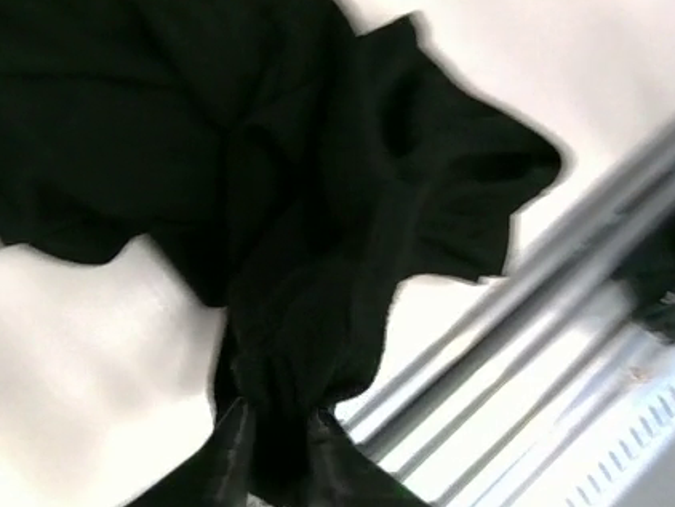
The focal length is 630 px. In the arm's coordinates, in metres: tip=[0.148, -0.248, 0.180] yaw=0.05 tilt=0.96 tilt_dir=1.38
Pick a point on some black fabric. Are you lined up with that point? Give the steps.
Black fabric: pixel (179, 95)
Where the gripper would land if lowered straight down: (285, 417)
Offset right in the picture ≈ -0.007 m
Offset up in the picture ≈ 0.141 m
Picture right, in the arm's axes = (cos(yaw), sin(yaw)) = (cos(0.05), sin(0.05)) = (0.999, 0.050)
Picture up, in the arm's axes = (-sin(yaw), cos(yaw)) = (-0.050, 0.999)
Move = offset right × picture right + offset up × picture up = -0.007 × (0.999, 0.050) + 0.141 × (-0.050, 0.999) = (-0.014, 0.141) m
Target = tip + move = (0.148, -0.248) + (-0.014, 0.141) = (0.134, -0.107) m
Length of the move = √((-0.014)² + 0.141²) = 0.142 m
Lined up (within 0.02 m)? 0.142 ≥ 0.02, so no
